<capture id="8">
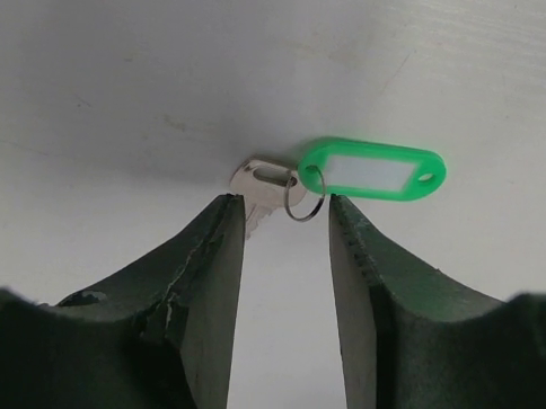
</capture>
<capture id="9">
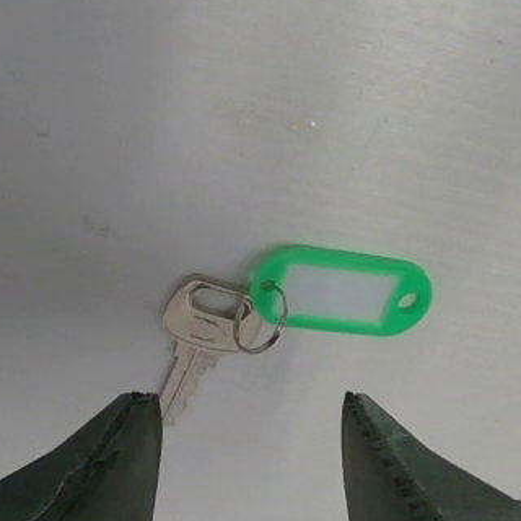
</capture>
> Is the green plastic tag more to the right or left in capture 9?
right
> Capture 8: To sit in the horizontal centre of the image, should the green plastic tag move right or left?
left
